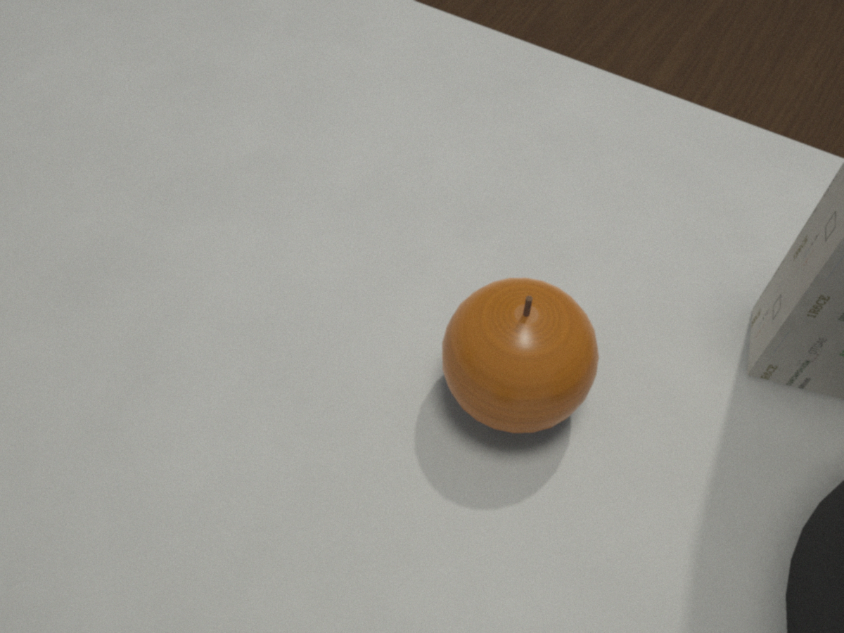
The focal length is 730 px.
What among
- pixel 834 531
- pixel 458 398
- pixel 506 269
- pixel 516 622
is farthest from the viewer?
pixel 506 269

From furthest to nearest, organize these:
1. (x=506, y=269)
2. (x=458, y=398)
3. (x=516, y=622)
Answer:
(x=506, y=269), (x=458, y=398), (x=516, y=622)

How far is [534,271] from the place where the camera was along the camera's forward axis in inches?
14.25

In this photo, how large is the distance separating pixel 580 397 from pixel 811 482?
4.12 inches

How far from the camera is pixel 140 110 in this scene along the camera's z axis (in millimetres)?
434

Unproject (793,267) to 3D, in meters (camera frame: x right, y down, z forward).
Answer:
(0.151, -0.020, 0.299)

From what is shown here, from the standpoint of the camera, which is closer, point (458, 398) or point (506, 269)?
point (458, 398)

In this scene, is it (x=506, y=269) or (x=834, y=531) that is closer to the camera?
(x=834, y=531)

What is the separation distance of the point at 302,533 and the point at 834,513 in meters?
0.19

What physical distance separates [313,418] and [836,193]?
0.732 ft

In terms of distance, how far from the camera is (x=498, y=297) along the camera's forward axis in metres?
0.28

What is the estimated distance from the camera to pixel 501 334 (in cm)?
27.3

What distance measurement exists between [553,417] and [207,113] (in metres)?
0.28

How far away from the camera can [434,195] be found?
1.286 ft

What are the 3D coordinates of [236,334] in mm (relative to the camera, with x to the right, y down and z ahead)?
(-87, 8, 343)

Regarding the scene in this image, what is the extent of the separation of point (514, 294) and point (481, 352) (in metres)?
0.03

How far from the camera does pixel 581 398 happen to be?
28.5 centimetres

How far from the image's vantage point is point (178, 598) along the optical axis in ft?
0.91

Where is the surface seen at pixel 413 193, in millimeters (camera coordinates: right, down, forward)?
(-5, -66, 393)

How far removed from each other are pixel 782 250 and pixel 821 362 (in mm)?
83

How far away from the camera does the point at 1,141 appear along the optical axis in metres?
0.42

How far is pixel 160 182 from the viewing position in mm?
400
